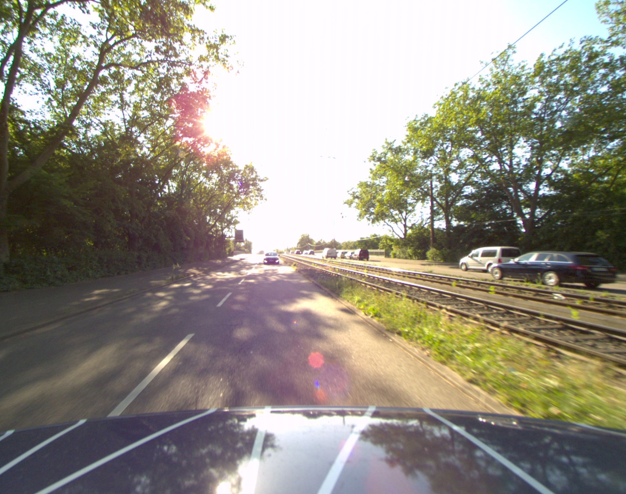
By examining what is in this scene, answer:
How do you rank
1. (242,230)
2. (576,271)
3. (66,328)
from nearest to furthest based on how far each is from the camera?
(66,328) → (576,271) → (242,230)

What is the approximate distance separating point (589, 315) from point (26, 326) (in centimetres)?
1259

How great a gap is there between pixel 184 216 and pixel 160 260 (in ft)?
16.0

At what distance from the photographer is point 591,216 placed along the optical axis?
2351 cm

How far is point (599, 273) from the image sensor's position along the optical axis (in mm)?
12221

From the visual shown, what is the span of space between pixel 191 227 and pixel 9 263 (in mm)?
24932

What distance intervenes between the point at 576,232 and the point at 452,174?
14.1 meters

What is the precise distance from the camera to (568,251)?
2367cm

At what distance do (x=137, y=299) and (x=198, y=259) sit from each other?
28.8m

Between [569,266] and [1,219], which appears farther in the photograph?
[569,266]

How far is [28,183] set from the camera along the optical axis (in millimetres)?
10060

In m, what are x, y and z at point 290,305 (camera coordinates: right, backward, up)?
(-0.78, -9.41, -1.80)

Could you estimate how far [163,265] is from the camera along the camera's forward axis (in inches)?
1006

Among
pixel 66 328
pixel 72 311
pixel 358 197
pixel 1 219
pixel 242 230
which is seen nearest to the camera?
pixel 66 328

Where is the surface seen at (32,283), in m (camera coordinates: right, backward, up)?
(-11.02, -10.53, -1.43)

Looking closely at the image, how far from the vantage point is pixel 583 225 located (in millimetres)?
23430

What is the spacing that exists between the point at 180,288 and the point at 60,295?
4.89 m

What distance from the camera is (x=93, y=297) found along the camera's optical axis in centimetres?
1017

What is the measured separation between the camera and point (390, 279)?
627 inches

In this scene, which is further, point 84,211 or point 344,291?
point 84,211

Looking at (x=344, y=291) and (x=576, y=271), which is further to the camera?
(x=576, y=271)

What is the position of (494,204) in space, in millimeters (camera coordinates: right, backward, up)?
(15833, -30617, 3765)

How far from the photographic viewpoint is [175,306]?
30.5 ft
